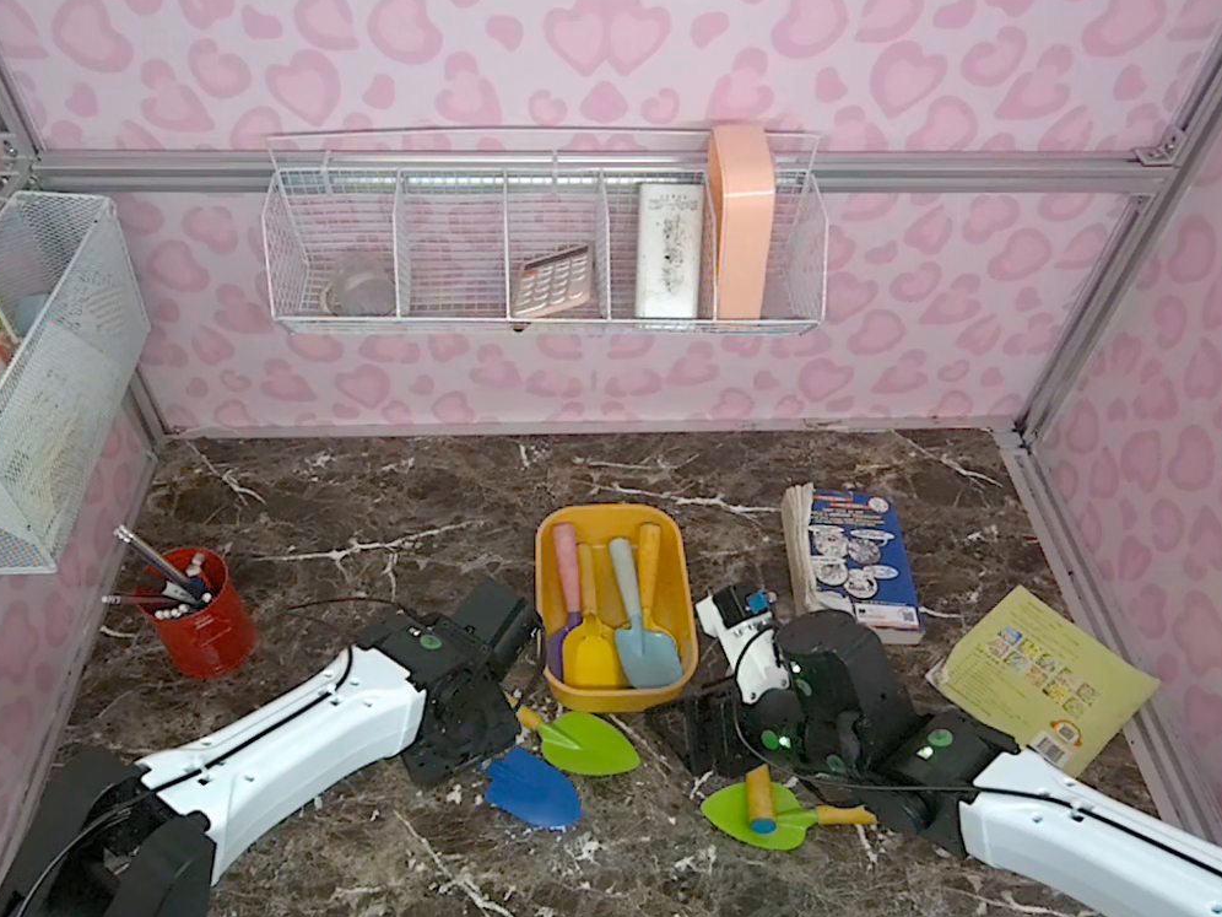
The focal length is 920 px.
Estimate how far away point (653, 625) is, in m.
1.02
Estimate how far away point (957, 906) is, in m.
0.84
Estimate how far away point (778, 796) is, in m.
0.91
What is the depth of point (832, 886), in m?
0.86
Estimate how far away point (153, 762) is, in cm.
48.0
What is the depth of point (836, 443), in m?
1.22
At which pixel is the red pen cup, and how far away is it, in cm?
(187, 592), 97.1 cm
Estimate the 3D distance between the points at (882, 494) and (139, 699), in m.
0.90
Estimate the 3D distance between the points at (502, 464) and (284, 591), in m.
0.32
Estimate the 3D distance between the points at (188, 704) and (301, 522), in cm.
26.1
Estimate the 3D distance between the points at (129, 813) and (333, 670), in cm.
14.2
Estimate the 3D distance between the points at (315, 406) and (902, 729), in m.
0.88
